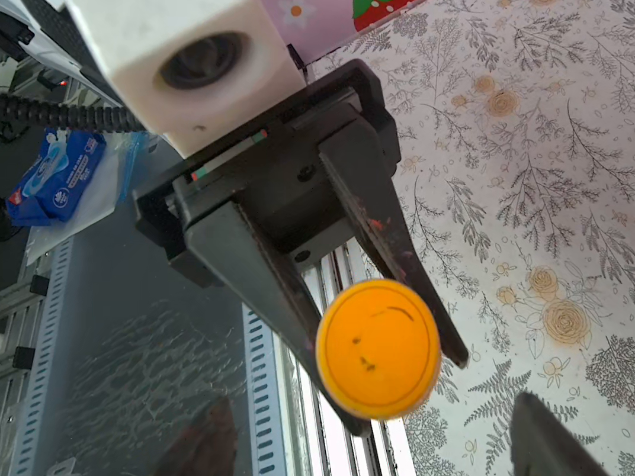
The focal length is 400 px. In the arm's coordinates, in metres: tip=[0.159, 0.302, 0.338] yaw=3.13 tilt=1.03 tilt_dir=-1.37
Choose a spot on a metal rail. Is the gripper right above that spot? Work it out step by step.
Metal rail: at (337, 461)
Where the gripper would land: (375, 422)
Error right in the picture ≈ -0.155 m
Error up in the picture ≈ -0.018 m
Picture right, in the arm's axes = (cos(yaw), sin(yaw)) = (cos(3.13), sin(3.13)) = (-1.000, 0.012)
Picture up, in the arm's axes = (-sin(yaw), cos(yaw)) = (-0.012, -1.000)
Move = error right * picture right + error up * picture up = -0.155 * (-1.000, 0.012) + (-0.018) * (-0.012, -1.000) = (0.155, 0.016) m
New position = tip + move = (0.159, 0.302) + (0.155, 0.016) = (0.314, 0.318) m
Distance to move = sqrt(0.155^2 + 0.016^2) = 0.156 m
Lined up (within 0.02 m)? 0.156 >= 0.02, so no
